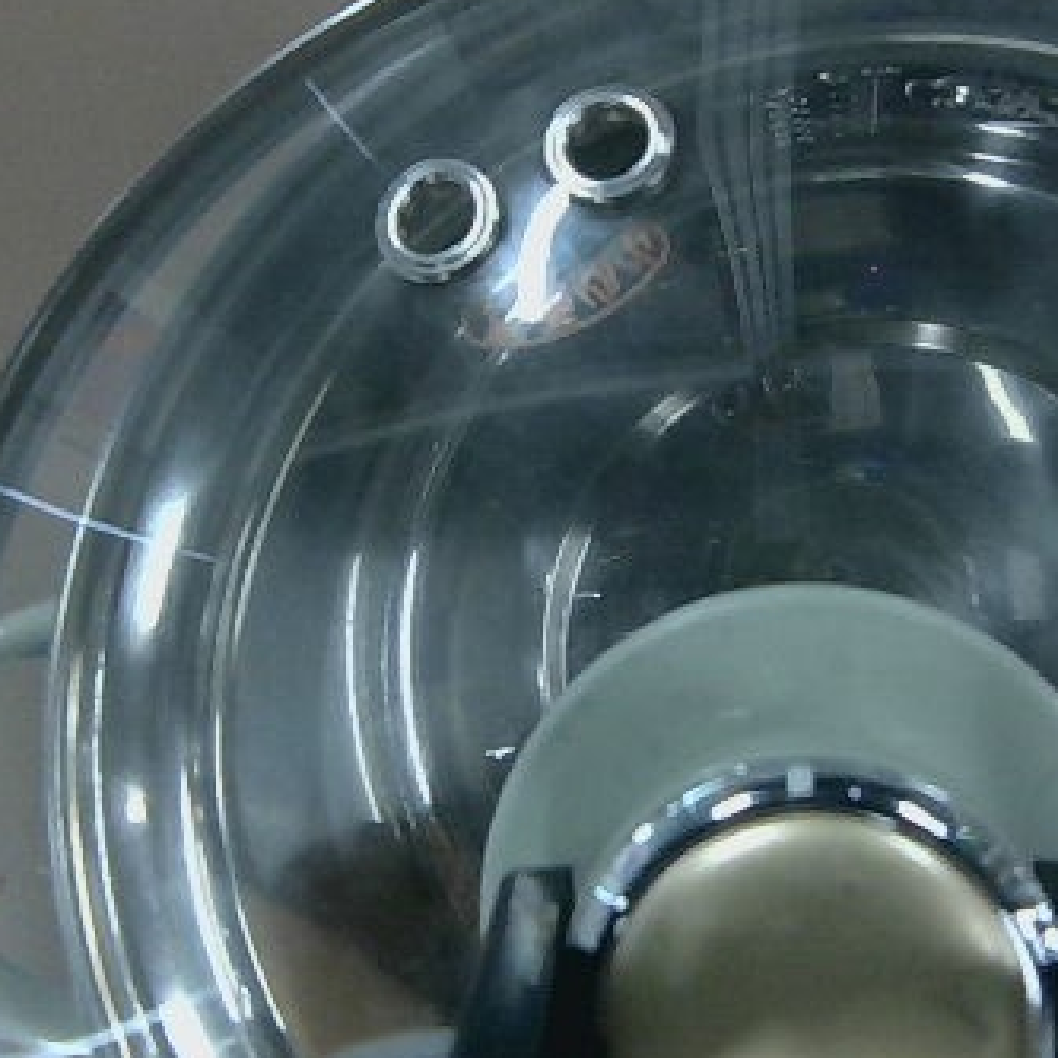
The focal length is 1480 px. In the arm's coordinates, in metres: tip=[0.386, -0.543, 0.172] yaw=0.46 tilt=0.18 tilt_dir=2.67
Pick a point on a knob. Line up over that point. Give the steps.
Knob: at (814, 992)
Spot straight below the gripper: (798, 948)
Gap right in the picture ≈ 0.003 m
Gap up in the picture ≈ 0.004 m
Picture right, in the arm's axes = (cos(yaw), sin(yaw)) = (cos(0.46), sin(0.46)) = (0.896, 0.444)
Picture up, in the arm's axes = (-sin(yaw), cos(yaw)) = (-0.444, 0.896)
Move = gap right × picture right + gap up × picture up = 0.003 × (0.896, 0.444) + 0.004 × (-0.444, 0.896) = (0.001, 0.005) m
Goal = tip + move = (0.386, -0.543) + (0.001, 0.005) = (0.387, -0.538) m
Length of the move = √(0.001² + 0.005²) = 0.005 m
Lined up to begin with (within 0.02 m)? 0.005 < 0.02, so yes
